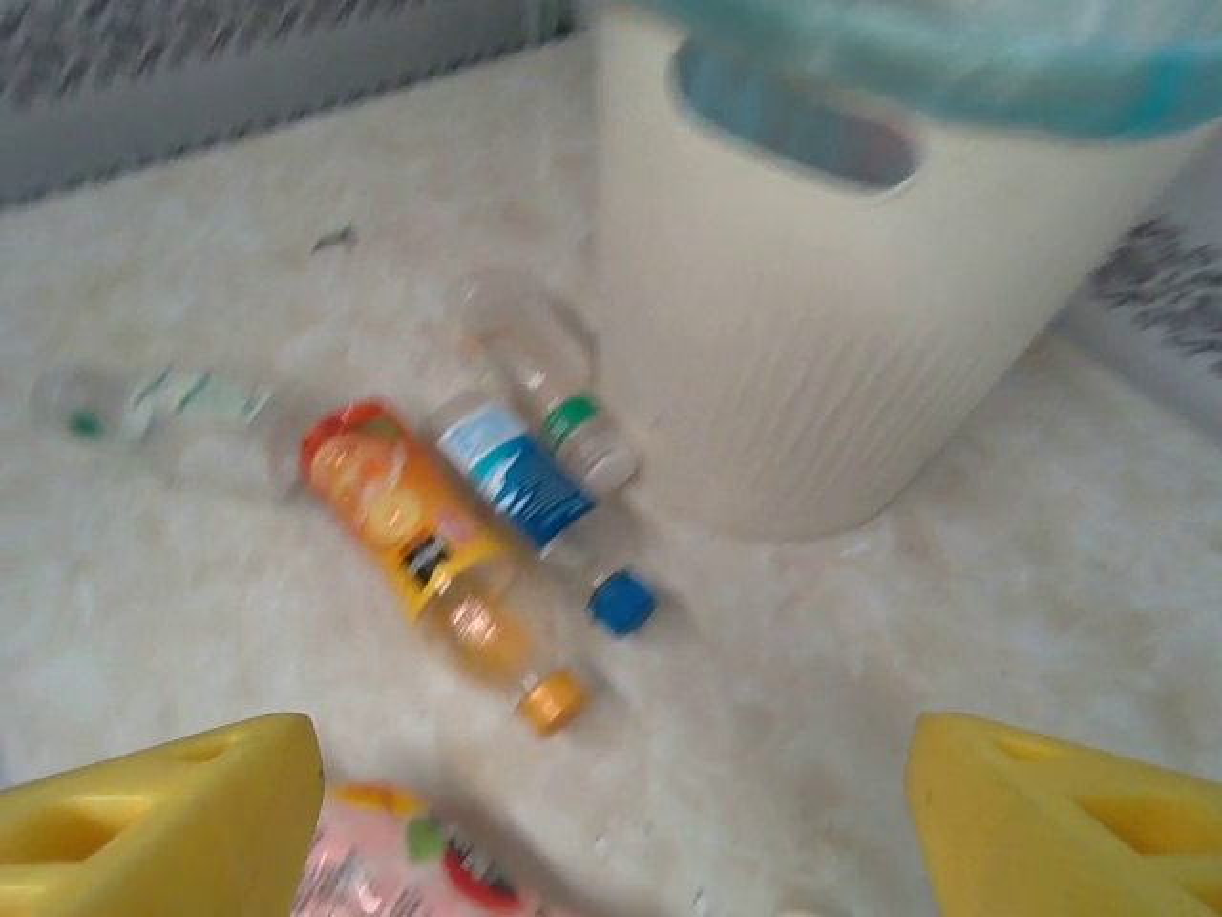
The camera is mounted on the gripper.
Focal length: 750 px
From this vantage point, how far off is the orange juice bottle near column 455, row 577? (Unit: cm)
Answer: 35.4 cm
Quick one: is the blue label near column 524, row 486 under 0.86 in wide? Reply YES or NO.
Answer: NO
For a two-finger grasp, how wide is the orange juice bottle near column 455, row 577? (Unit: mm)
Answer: 54 mm
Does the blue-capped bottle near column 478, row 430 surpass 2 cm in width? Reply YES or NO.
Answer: YES
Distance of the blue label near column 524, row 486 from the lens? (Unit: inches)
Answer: 15.4 in
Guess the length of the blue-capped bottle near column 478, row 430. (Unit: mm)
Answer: 163 mm
